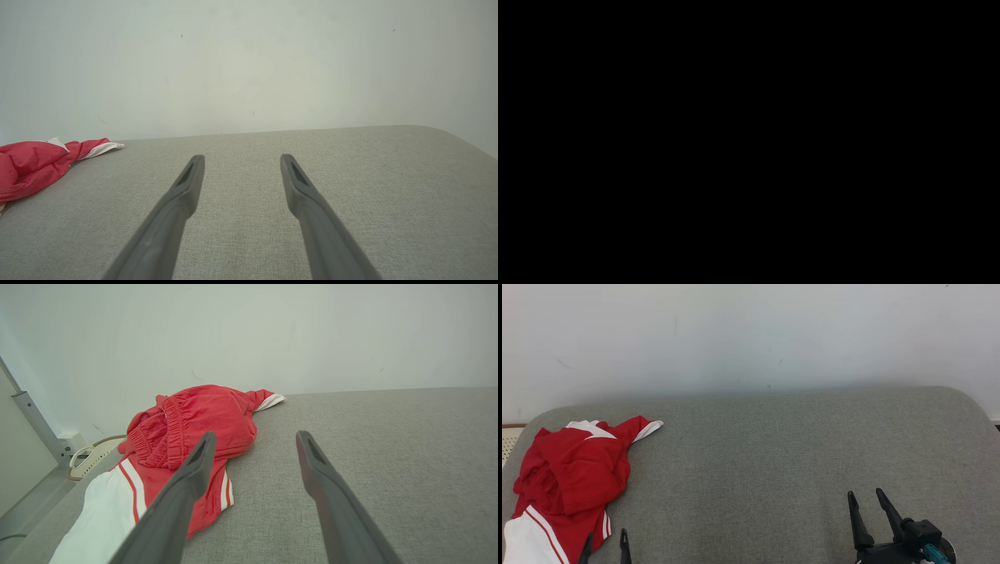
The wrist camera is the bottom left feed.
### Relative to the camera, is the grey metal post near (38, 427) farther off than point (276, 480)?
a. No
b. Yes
b

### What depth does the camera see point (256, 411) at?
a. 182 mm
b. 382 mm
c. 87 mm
b

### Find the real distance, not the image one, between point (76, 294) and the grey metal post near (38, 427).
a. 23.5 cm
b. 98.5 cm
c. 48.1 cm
c

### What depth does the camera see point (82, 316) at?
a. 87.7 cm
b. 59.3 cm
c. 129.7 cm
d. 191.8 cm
b

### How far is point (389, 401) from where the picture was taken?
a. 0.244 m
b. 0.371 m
b

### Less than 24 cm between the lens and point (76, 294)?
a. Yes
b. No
b

